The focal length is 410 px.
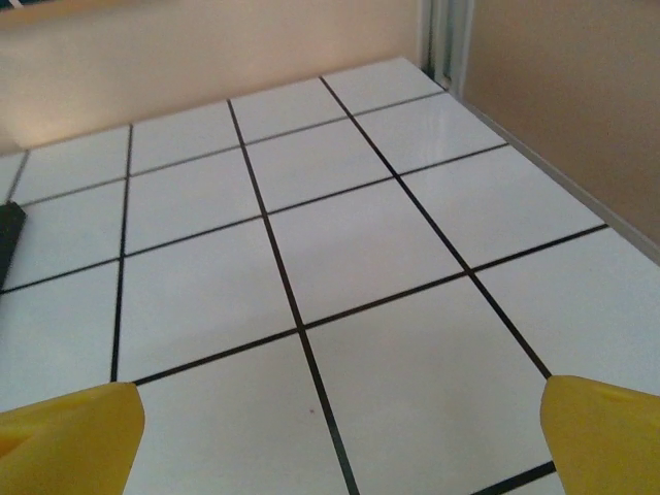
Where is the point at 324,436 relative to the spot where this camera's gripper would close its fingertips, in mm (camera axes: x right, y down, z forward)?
(-4, 47, 85)

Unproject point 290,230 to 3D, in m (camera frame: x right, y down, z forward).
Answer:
(-0.026, -0.014, 0.272)

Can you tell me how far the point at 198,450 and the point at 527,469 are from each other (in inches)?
5.45

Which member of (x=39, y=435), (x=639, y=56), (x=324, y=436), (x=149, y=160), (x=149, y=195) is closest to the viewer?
(x=39, y=435)

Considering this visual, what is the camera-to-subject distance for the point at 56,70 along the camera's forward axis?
1.191 ft

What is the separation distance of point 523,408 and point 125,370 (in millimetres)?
195

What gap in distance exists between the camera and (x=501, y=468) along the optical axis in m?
0.162

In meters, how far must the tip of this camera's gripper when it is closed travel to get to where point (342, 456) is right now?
0.094

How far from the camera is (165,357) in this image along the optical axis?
0.215m

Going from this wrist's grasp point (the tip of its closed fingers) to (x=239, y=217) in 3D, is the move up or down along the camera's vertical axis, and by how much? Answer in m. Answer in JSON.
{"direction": "up", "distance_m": 0.059}

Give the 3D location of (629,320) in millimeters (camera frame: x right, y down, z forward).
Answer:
(148, 34, 199)

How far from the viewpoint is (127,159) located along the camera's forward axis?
36.1 centimetres

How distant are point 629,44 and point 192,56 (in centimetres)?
35.5

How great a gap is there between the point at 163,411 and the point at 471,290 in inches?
6.67

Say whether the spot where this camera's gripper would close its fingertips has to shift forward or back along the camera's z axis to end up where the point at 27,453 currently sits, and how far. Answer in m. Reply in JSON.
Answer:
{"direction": "back", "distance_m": 0.030}

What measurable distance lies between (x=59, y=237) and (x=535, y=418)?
12.67 inches

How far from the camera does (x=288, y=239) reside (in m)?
0.266

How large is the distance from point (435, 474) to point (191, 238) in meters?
0.205

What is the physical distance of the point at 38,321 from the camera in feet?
0.794

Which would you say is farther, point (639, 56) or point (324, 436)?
point (639, 56)

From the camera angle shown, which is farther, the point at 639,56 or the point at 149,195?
the point at 149,195

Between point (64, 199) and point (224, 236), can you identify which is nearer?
point (224, 236)

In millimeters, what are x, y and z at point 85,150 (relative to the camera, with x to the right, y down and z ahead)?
(-231, -96, 382)

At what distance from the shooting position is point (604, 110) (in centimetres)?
29.2

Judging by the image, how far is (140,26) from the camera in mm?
361

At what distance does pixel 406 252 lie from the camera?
247mm

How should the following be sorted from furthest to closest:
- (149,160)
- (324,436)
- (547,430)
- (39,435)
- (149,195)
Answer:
(149,160) > (149,195) > (324,436) > (547,430) > (39,435)
